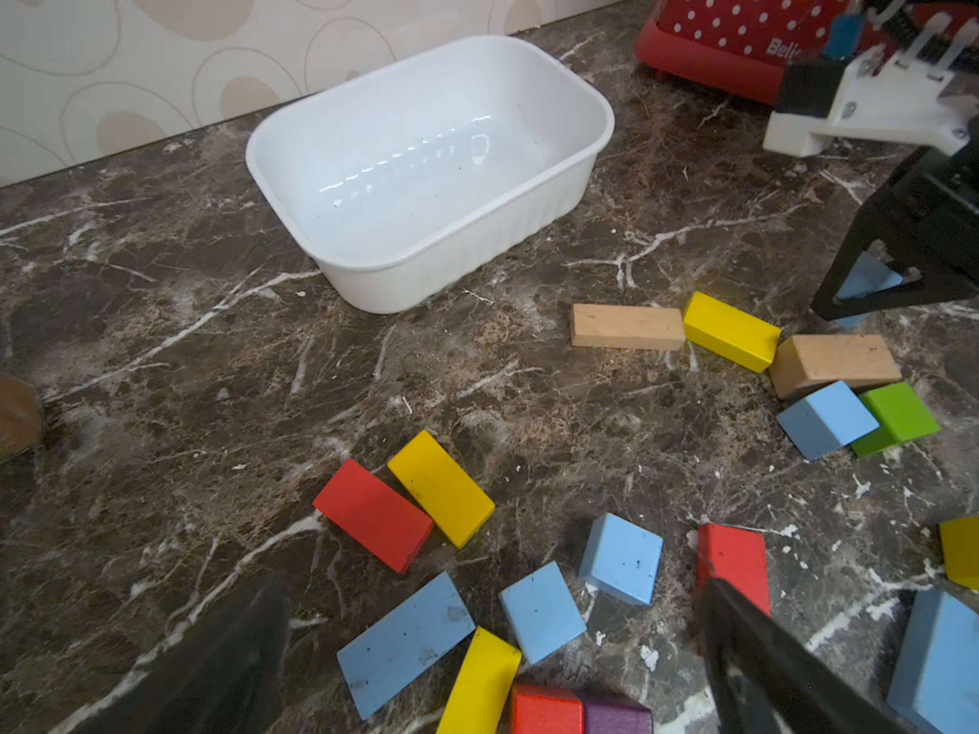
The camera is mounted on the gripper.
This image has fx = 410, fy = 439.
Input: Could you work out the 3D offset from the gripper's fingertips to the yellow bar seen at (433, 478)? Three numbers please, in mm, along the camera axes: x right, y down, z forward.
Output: [-33, 8, 134]
